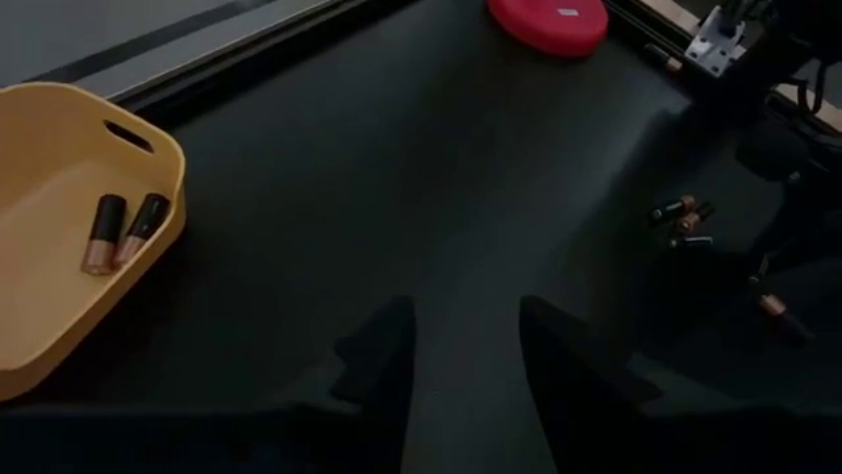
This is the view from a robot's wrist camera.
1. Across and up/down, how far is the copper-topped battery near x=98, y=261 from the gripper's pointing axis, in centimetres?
It's 19.4 cm left and 3.6 cm down in the gripper's frame.
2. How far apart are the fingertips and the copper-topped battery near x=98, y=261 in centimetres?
Around 23.2 cm to the copper-topped battery near x=98, y=261.
